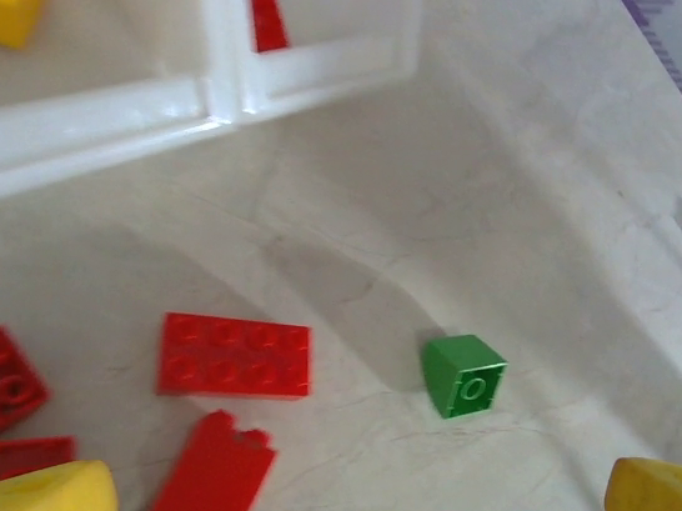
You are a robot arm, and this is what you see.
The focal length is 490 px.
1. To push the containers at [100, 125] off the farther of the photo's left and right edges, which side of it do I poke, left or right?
Left.
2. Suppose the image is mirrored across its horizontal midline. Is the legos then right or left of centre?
Left.
